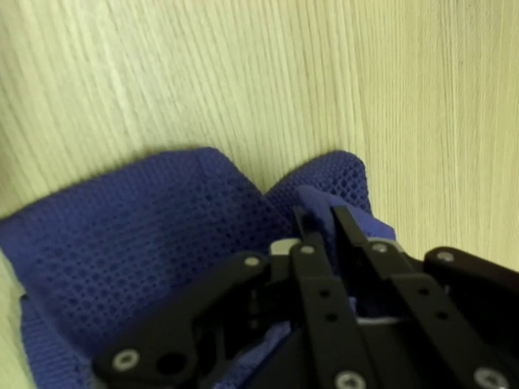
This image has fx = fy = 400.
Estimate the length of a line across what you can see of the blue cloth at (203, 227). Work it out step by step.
Actual size ≈ 17.7 cm
Endpoints: (22, 314), (355, 156)
Size in pixels = √((355 − 22)² + (314 − 156)²) = 369 px
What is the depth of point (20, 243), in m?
0.151
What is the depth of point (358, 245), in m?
0.136
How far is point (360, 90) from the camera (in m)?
0.234
